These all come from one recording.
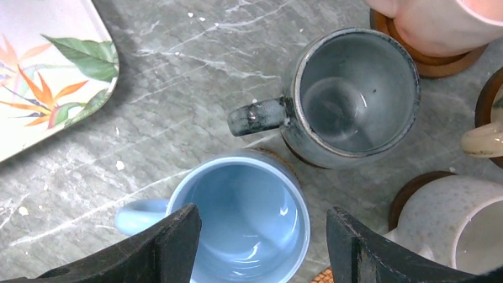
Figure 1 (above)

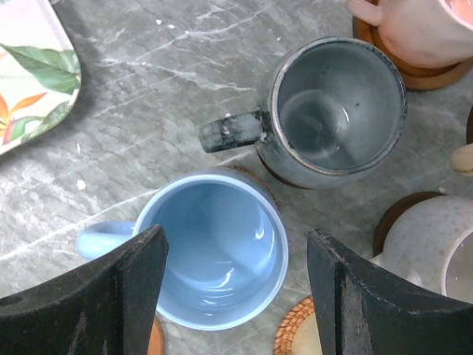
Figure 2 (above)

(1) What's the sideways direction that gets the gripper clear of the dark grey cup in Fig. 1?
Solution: Left
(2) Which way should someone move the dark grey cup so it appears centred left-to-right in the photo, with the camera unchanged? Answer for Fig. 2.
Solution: Left
